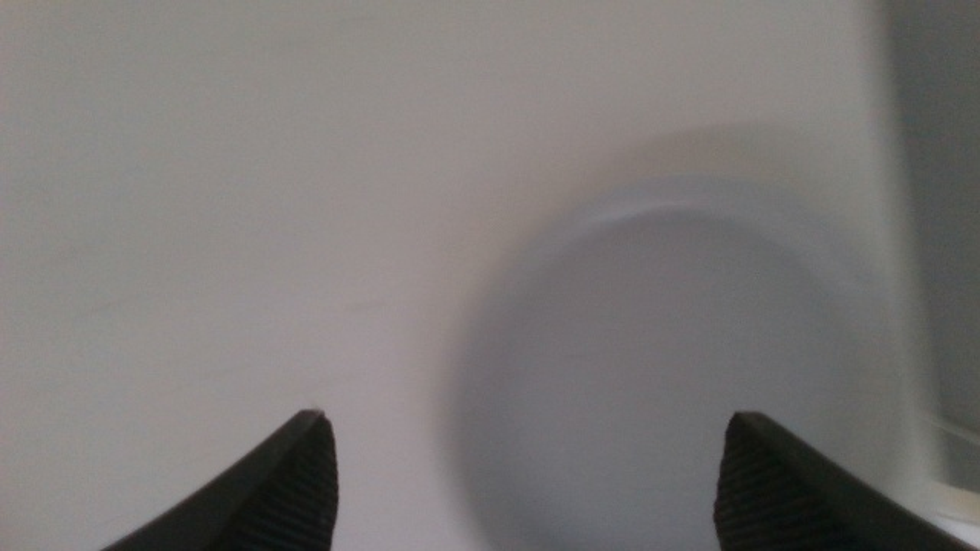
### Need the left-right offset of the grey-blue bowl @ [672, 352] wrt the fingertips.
7.1 centimeters right.

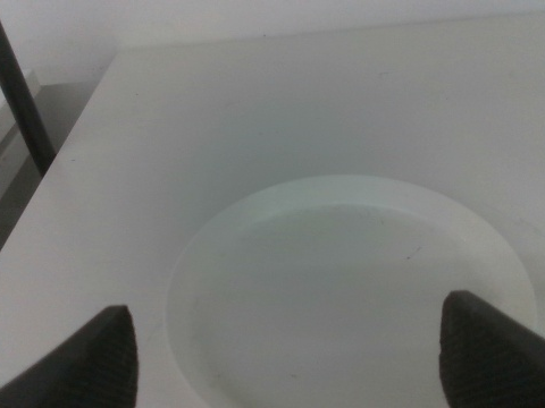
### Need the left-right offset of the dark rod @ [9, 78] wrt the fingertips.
20.2 centimeters left.

